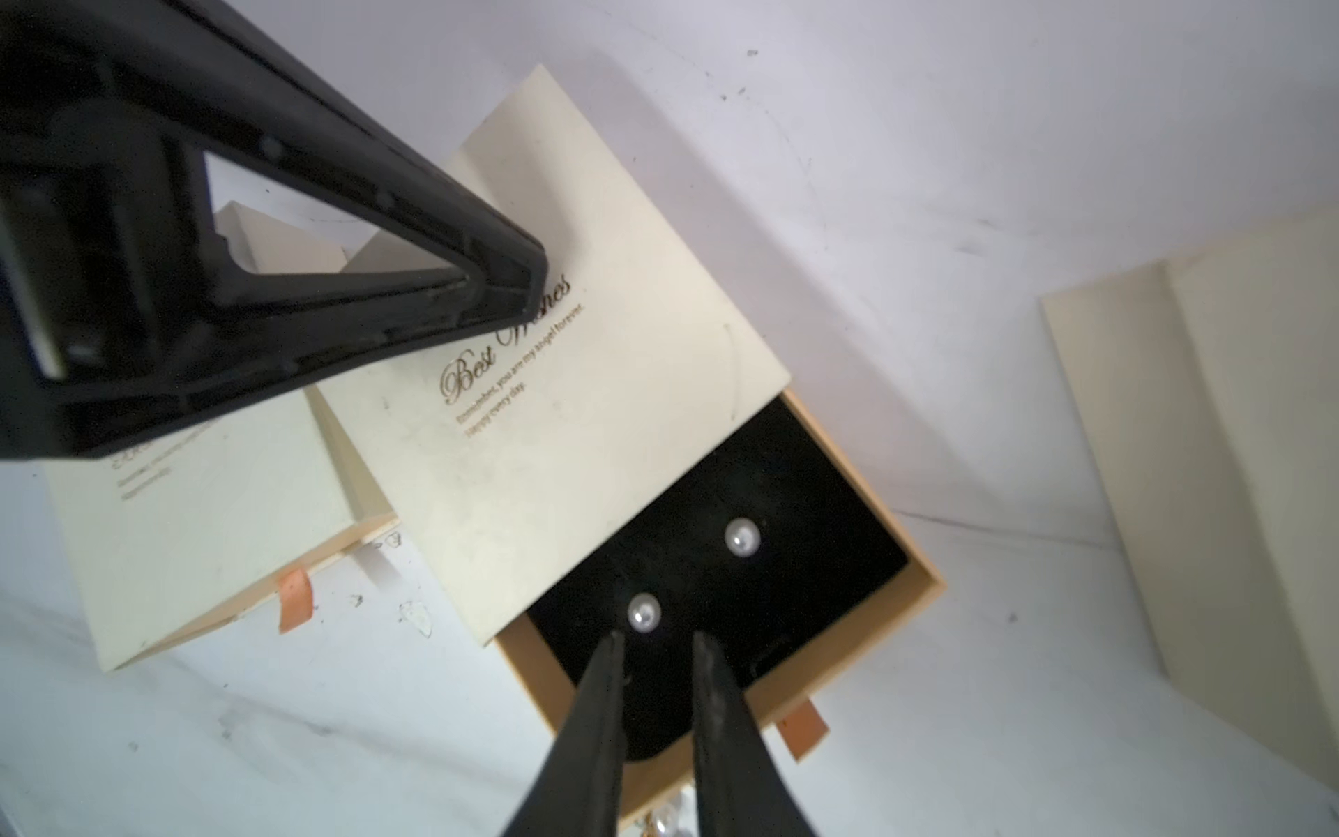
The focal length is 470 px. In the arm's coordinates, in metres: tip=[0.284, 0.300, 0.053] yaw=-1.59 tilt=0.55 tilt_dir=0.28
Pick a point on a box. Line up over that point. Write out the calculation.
Box: pixel (580, 347)
Going straight down, the gripper lands at: (673, 630)
Offset right in the picture ~ -0.019 m
Offset up in the picture ~ 0.064 m
Picture right, in the arm's axes = (cos(yaw), sin(yaw)) = (cos(-1.59), sin(-1.59)) = (-0.019, -1.000)
Picture up, in the arm's axes = (-sin(yaw), cos(yaw)) = (1.000, -0.019)
Move = offset right * picture right + offset up * picture up = -0.019 * (-0.019, -1.000) + 0.064 * (1.000, -0.019) = (0.064, 0.018) m
Goal = tip + move = (0.284, 0.300) + (0.064, 0.018) = (0.348, 0.318) m
Length of the move = sqrt(0.064**2 + 0.018**2) = 0.066 m
Lined up already (within 0.02 m)? 0.066 >= 0.02, so no
